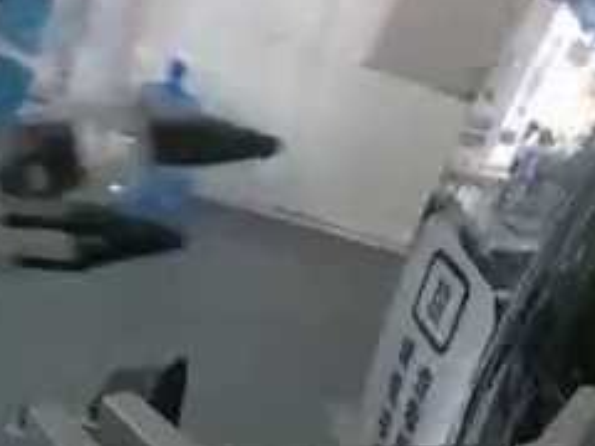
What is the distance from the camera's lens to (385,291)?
269.6 cm

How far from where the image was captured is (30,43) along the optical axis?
2.508 m

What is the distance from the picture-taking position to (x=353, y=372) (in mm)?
1868

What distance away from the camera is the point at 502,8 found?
1.327 metres
